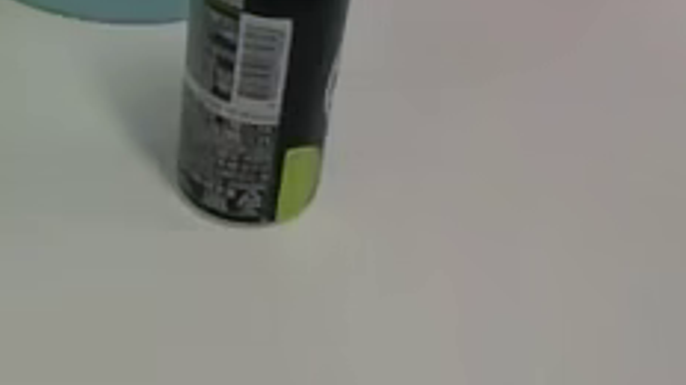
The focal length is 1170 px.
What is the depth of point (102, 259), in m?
0.383
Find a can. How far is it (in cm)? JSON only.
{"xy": [267, 4], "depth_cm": 36.3}
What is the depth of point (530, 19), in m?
0.571
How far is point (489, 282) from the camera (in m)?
0.402
